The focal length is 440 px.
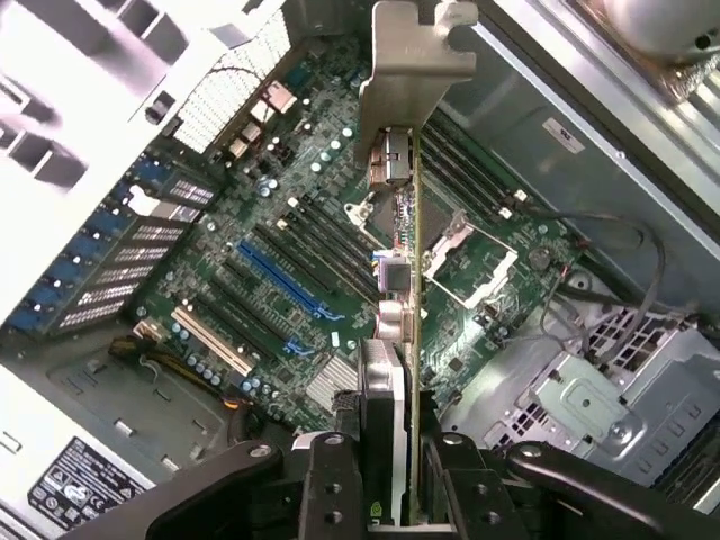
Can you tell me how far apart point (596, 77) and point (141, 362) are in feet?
1.588

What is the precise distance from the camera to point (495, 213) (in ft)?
1.274

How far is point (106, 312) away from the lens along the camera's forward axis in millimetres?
364

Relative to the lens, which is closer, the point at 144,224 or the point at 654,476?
the point at 144,224

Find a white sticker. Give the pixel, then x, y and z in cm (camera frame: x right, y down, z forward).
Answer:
(563,133), at (13.3, -9.3, 28.6)

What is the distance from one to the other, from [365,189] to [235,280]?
0.465 feet

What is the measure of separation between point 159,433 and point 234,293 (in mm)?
135

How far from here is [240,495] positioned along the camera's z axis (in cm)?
9.1

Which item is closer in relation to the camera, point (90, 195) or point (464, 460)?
point (464, 460)

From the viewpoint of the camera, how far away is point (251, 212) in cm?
39.4

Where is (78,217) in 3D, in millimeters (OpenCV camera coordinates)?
(-156, -32, 244)

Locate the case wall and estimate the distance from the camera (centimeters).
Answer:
[631,169], 25.7 centimeters

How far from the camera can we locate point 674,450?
1.122 ft

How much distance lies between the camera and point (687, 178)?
42.9 centimetres

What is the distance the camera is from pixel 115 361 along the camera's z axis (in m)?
0.338

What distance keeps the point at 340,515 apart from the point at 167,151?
27.9 cm

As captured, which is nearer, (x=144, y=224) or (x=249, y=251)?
(x=144, y=224)

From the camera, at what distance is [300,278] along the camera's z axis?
1.307 feet

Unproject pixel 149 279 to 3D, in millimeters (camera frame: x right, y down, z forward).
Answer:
(-188, 4, 396)
